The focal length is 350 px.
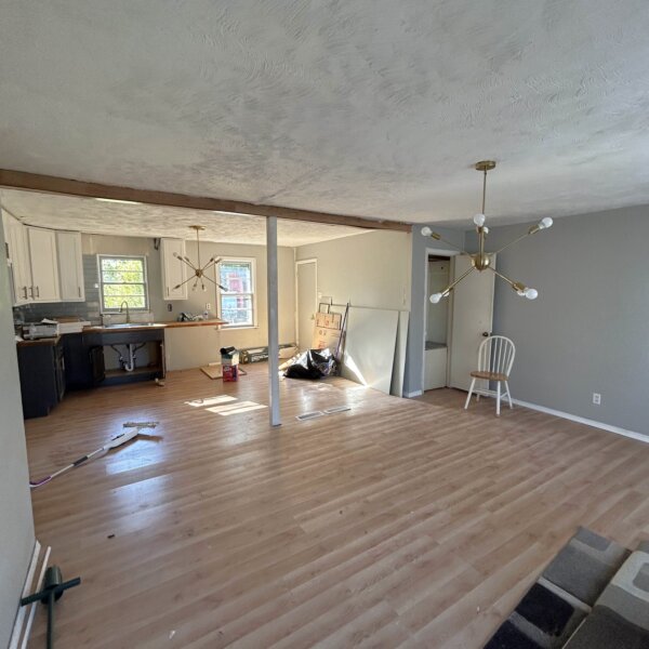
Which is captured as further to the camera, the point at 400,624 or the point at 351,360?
the point at 351,360

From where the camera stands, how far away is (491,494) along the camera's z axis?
2.62m

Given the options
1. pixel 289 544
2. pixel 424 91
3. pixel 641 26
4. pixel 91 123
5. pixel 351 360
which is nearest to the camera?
pixel 641 26

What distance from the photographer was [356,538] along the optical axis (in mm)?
2182

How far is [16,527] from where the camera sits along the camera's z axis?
5.63 feet

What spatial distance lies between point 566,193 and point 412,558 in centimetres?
323

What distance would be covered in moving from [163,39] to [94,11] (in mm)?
200

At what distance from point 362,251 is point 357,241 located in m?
0.22

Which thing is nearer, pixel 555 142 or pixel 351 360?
pixel 555 142

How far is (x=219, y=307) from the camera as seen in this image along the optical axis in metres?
7.03

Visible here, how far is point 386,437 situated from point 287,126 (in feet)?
9.81

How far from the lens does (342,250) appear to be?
6102 mm

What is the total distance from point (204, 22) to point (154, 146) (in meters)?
1.21

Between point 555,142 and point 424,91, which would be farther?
point 555,142

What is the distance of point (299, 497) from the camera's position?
8.56 feet

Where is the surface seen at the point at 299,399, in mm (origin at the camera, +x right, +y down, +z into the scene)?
(-358, 1058, 4867)

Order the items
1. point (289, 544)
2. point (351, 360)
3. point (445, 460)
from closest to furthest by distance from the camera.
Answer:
point (289, 544) → point (445, 460) → point (351, 360)

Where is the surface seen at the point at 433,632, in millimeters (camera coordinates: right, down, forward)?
(500, 1415, 1591)

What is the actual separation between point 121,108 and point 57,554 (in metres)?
2.50

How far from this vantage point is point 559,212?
3898 millimetres

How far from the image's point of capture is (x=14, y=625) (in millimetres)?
1543

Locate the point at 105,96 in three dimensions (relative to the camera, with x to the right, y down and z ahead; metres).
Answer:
(-0.97, -1.01, 1.54)

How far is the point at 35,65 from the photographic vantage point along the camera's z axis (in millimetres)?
1303
